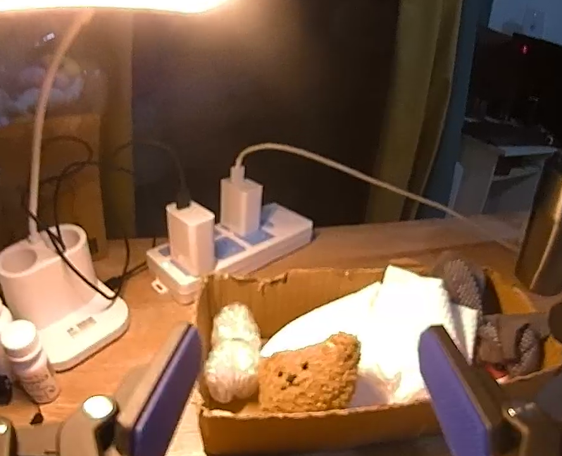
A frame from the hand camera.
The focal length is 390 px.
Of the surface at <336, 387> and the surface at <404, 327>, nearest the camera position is the surface at <336, 387>.
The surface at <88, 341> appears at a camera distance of 11.2 inches.
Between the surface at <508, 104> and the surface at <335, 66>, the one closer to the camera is the surface at <335, 66>.
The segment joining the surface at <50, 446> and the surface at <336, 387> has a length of 6.4 inches.
